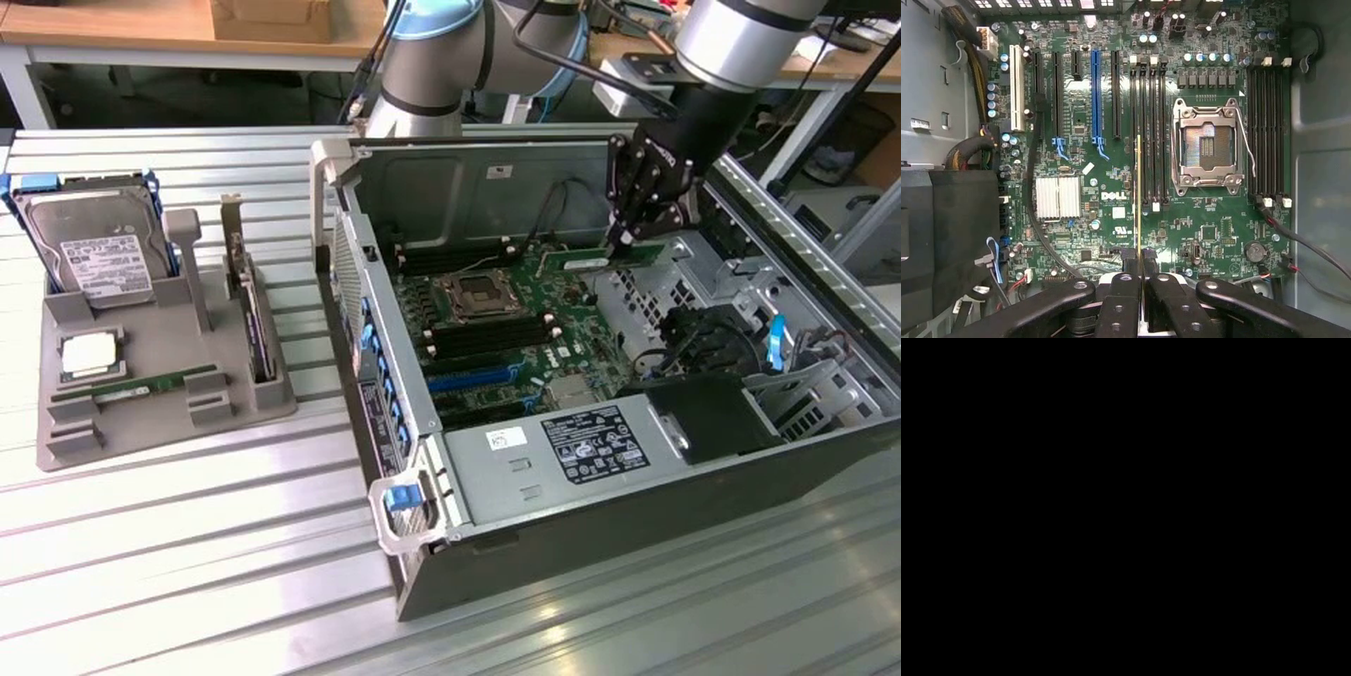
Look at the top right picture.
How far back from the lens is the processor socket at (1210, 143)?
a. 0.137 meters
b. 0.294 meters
b
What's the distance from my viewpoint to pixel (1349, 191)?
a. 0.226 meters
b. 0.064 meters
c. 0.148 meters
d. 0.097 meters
a
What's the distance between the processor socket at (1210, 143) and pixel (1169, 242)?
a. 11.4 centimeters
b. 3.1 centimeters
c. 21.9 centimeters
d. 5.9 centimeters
a
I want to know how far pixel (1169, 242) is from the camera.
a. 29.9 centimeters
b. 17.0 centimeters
a
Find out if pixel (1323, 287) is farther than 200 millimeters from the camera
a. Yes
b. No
a
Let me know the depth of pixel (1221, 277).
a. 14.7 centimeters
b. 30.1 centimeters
b
